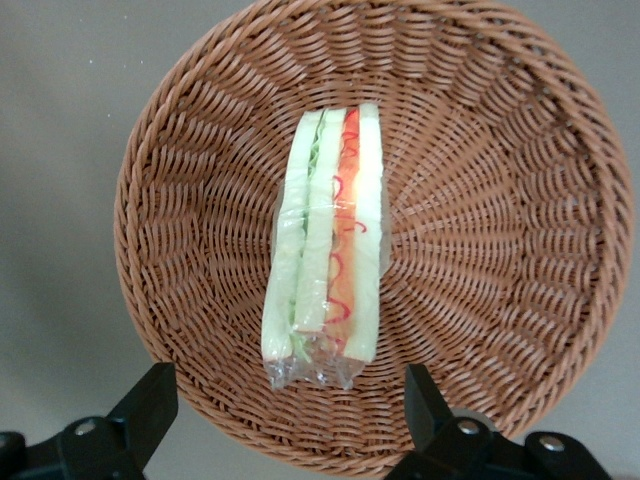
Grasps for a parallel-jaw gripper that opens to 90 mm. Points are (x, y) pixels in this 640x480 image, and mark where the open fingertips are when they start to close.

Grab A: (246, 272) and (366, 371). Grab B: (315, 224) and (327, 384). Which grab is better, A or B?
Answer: A

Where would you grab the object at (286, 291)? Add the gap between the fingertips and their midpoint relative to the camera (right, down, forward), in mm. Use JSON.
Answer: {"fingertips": [[240, 290], [405, 326]], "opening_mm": 79, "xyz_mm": [0, 29, 180]}

